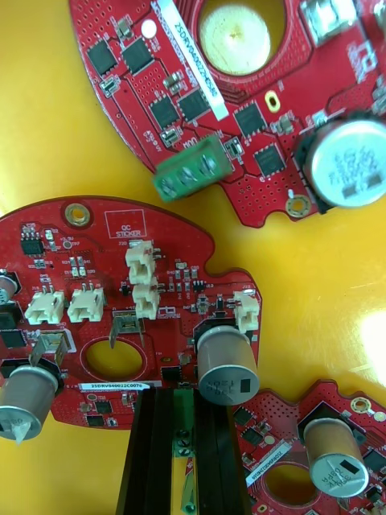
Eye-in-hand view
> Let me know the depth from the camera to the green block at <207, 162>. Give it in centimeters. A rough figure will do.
7 centimeters.
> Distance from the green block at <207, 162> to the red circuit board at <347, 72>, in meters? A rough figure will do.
0.04 meters.
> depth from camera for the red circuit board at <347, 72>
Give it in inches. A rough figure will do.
3 inches.
